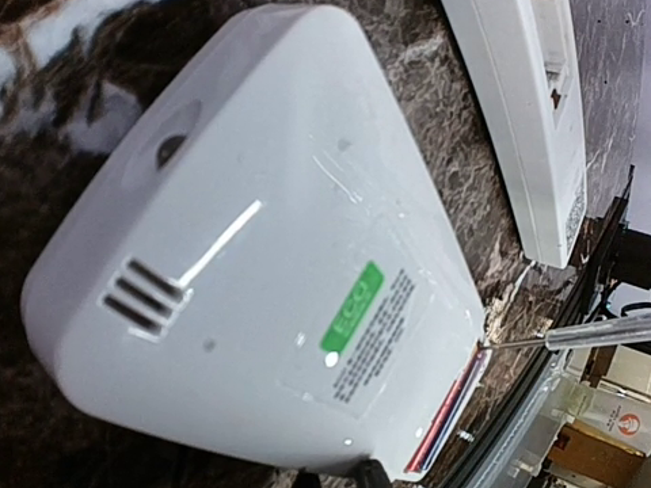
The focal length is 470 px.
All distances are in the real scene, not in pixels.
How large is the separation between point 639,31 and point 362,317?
21.16 inches

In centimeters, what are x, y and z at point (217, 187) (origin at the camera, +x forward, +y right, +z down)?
(4.4, -1.0, -0.5)

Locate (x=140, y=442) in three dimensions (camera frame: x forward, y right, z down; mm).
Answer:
(67, -30, 32)

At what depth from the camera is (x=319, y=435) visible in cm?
7.2

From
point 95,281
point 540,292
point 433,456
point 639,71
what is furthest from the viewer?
point 639,71

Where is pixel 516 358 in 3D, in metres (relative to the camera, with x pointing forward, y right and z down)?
(0.248, 0.110, 0.066)

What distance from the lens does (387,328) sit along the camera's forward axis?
0.077 m

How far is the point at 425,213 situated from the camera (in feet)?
0.246

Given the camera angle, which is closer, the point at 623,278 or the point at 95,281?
the point at 95,281

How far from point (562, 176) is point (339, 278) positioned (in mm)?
105

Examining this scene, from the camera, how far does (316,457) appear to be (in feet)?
0.247

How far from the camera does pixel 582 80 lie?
0.213m

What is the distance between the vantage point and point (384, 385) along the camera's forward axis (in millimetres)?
84

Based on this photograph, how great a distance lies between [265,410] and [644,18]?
625 mm

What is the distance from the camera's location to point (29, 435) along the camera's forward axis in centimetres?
5.1

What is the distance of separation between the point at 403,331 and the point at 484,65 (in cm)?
6.5

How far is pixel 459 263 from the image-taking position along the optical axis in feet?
0.306

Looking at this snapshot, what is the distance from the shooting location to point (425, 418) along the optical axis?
110mm

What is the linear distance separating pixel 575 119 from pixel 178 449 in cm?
14.4

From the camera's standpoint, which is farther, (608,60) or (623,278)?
(623,278)

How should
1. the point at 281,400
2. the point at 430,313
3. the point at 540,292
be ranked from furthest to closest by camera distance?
the point at 540,292, the point at 430,313, the point at 281,400

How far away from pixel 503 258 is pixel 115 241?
160mm
